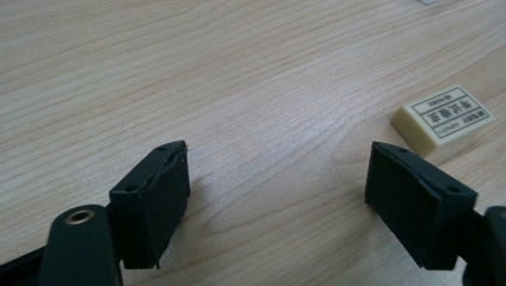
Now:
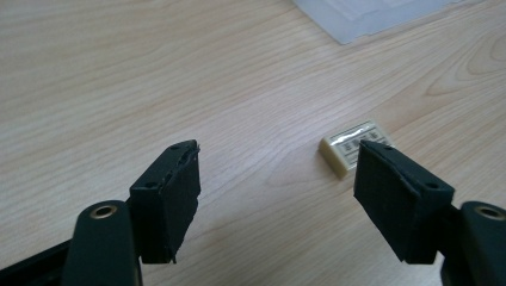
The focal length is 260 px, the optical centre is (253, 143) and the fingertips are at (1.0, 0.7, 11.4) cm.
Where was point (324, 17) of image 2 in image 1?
out of view
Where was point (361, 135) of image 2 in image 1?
[449, 103]
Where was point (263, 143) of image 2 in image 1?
[323, 113]
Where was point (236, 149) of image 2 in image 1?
[293, 119]
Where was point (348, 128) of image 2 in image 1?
[433, 96]
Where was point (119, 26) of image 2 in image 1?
out of view
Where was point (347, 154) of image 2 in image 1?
[436, 125]
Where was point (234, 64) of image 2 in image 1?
[282, 25]
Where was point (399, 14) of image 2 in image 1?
out of view
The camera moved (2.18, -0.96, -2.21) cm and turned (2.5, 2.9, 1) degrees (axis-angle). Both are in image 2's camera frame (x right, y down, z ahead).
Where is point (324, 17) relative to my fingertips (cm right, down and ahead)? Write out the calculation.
In image 1: out of view, so can't triangulate
Depth ≈ 20.2 cm
Right of the camera = (x - centre x) × depth / focal length = (324 - 253) × 20.2 / 260 = 5.5 cm
Down from the camera = (y - centre y) × depth / focal length = (17 - 143) × 20.2 / 260 = -9.8 cm
From the fingertips = (right, down, depth) - fingertips = (5.5, -9.8, 20.2) - (1.0, 0.7, 11.4) = (4.5, -10.5, 8.8) cm
Is that point where the fingertips would close? no
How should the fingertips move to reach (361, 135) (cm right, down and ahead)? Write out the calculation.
In image 1: (449, 103)
Lens distortion: small
Without the rotation = (449, 103) rotated by (-2.5, -2.9, -1) degrees = (427, 113)
Parallax in x = 427 - 361 = 66 px
Pixels from centre = 427 - 253 = 174 px
Depth = (focal length × move right - pixels from centre × move ahead) / parallax = (260 × 2.18 - 174 × (-2.21)) / 66 = (566.8 - (-384.54)) / 66 = 951.34 / 66 = 14.4 cm
Right of the camera = (x - centre x) × depth / focal length = (361 - 253) × 14.4 / 260 = 6.0 cm
Down from the camera = (y - centre y) × depth / focal length = (135 - 143) × 14.4 / 260 = -0.4 cm
From the fingertips = (right, down, depth) - fingertips = (6.0, -0.4, 14.4) - (1.0, 0.7, 11.4) = (5.0, -1.1, 3.0) cm
Is that point where the fingertips would close? no
